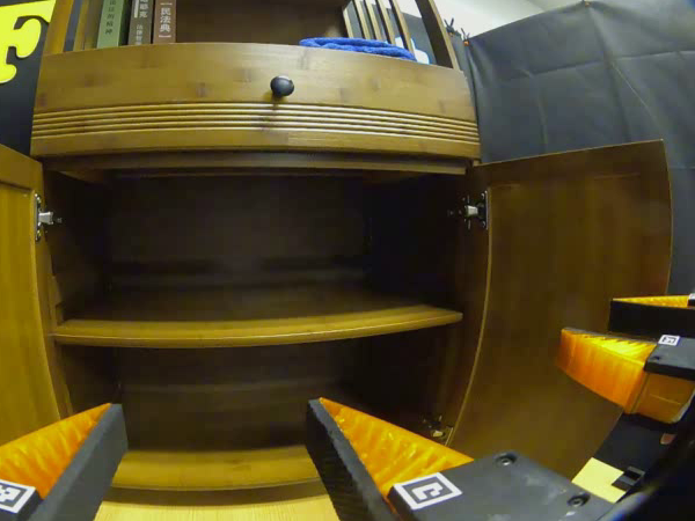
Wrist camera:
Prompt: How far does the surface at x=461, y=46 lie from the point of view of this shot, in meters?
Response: 1.286

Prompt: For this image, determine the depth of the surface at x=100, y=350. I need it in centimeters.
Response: 54.6

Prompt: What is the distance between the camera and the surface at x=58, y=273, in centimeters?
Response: 35.3

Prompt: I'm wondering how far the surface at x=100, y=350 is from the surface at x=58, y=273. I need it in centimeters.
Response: 27.3

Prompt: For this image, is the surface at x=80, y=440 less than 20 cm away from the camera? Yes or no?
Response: Yes

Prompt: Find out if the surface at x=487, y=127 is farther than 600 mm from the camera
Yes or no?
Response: Yes

